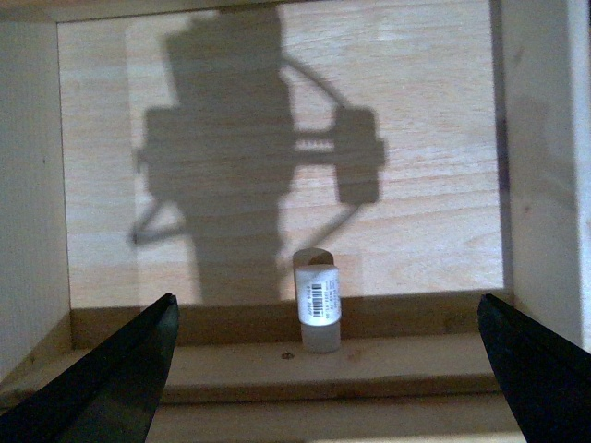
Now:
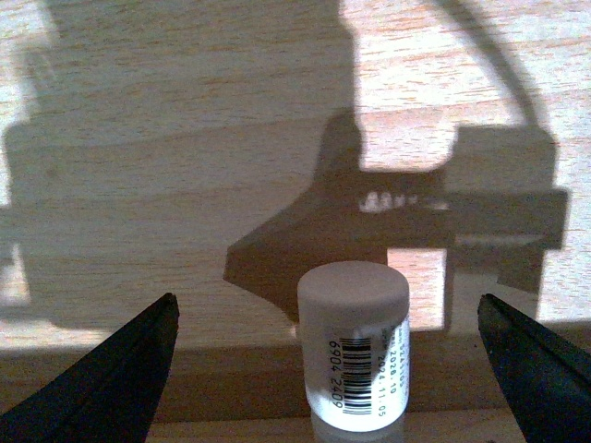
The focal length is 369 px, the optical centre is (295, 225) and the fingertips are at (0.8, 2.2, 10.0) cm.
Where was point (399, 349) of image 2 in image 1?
[333, 291]
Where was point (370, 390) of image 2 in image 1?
[322, 306]
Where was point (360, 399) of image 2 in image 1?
[318, 309]
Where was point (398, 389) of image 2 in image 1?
[334, 308]
